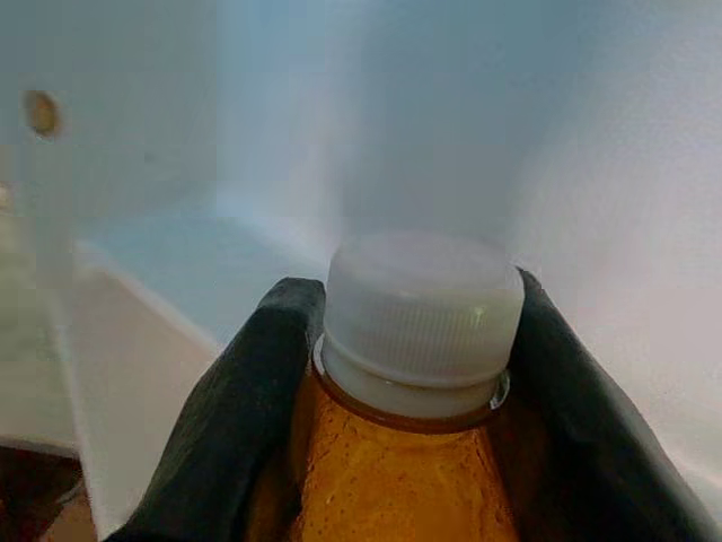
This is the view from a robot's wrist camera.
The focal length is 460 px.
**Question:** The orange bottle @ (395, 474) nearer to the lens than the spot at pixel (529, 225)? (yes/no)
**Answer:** yes

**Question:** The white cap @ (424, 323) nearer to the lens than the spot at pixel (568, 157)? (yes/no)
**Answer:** yes

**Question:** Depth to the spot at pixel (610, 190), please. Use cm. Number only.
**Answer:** 12.7

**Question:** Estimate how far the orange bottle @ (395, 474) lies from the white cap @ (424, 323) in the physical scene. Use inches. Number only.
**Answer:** 0.9

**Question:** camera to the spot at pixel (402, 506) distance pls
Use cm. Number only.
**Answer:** 6.4

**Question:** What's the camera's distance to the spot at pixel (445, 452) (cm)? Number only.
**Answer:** 6.4

